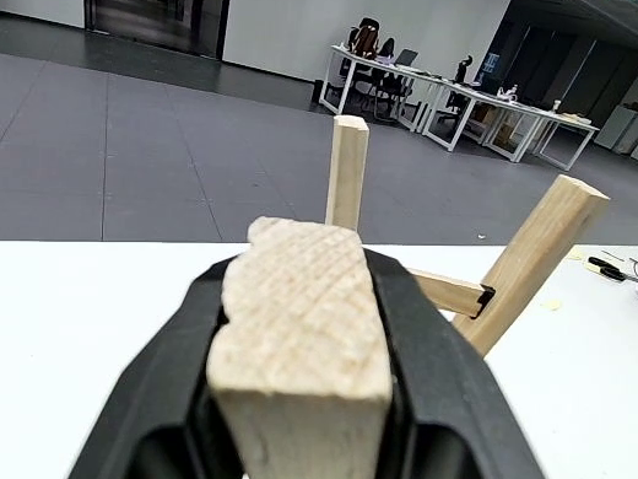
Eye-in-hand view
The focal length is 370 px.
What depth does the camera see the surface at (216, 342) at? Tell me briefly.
The z-distance from the camera to the surface at (216, 342) is 6.2 cm.

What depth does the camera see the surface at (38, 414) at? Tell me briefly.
The z-distance from the camera to the surface at (38, 414) is 25.7 cm.

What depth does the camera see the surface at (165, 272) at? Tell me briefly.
The z-distance from the camera to the surface at (165, 272) is 41.5 cm.

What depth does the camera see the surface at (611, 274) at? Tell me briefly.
The z-distance from the camera to the surface at (611, 274) is 75.0 cm.

